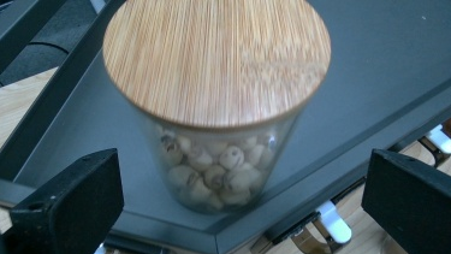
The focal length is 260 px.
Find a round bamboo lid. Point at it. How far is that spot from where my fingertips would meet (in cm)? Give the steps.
Where the fingertips would meet: at (237, 161), depth ~ 11.4 cm
Round bamboo lid: at (218, 63), depth ~ 7.6 cm
Ahead = object depth - fingertip depth = 7.6 - 11.4 = -3.8 cm
Right of the fingertips ~ -0.9 cm
Down from the fingertips ~ -3.1 cm
Distance = sqrt(ahead**2 + right**2 + down**2) = sqrt((-3.8)**2 + (-0.9)**2 + (-3.1)**2) = 5.0 cm
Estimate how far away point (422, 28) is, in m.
0.21
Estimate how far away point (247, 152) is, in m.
0.08
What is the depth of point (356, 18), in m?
0.22
